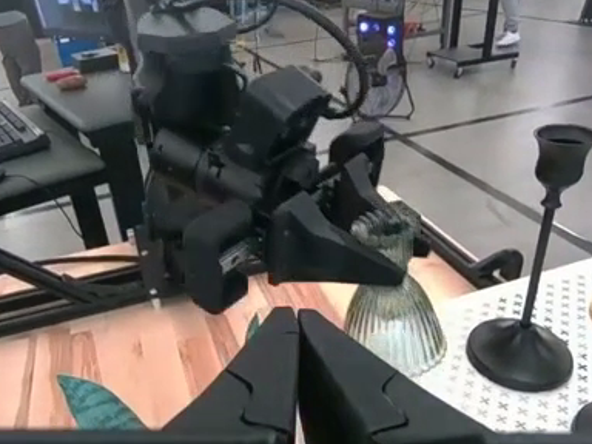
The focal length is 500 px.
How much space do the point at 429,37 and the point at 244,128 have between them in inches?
216.13

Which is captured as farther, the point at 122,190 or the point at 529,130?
the point at 529,130

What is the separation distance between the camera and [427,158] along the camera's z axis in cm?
314.7

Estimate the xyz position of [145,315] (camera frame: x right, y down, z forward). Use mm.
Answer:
(-206, 128, 669)

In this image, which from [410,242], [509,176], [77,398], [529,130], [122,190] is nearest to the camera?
[77,398]

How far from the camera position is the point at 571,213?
8.285ft

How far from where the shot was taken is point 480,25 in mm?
5028

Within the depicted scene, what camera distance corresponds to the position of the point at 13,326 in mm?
651

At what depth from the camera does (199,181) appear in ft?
1.112

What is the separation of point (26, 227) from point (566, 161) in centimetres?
216.6

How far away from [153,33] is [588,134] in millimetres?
270

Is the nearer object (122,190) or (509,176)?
(122,190)

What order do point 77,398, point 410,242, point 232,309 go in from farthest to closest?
point 232,309
point 410,242
point 77,398

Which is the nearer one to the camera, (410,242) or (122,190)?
(410,242)

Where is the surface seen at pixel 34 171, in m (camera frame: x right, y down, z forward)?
(-0.539, -0.104, 0.992)

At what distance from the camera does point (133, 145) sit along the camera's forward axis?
3.367 ft

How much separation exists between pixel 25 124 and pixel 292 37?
445.3 centimetres

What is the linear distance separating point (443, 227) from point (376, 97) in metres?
1.484

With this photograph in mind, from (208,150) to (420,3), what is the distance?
533.1 centimetres

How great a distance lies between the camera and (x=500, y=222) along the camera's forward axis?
2.468 metres

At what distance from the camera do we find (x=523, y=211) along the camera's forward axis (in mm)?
2556

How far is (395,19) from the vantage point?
13.474 feet

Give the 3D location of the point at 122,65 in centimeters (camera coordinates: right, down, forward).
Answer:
(-48.8, -44.0, 138.7)
